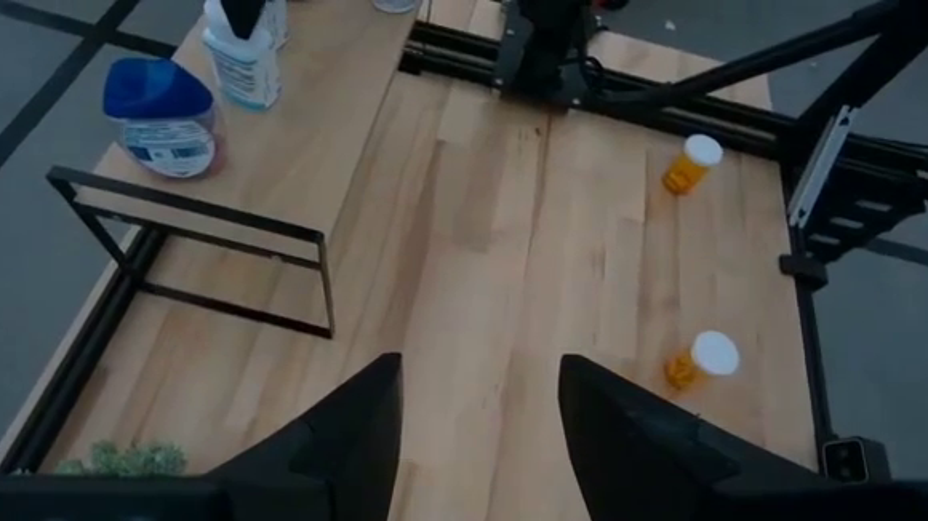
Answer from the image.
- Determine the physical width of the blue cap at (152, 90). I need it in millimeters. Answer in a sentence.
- My estimate is 38 millimetres.
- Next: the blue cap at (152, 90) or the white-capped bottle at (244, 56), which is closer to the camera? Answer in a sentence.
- It's the blue cap.
